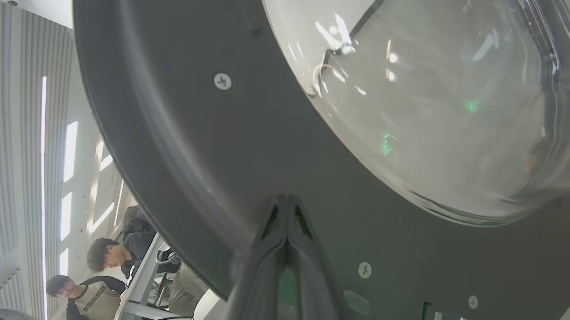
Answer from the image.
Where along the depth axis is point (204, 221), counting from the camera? From the viewpoint of this photo, point (204, 221) is 4.4in away.
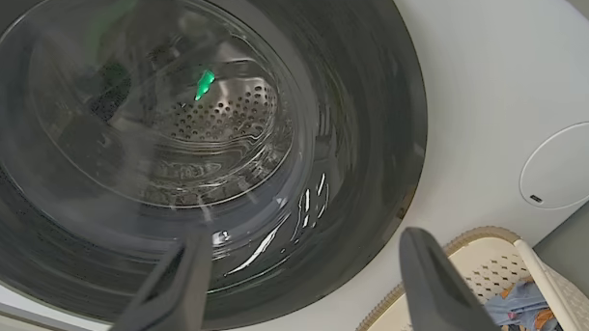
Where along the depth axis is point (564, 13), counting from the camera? From the viewpoint of this photo, point (564, 13) is 15.1in away.
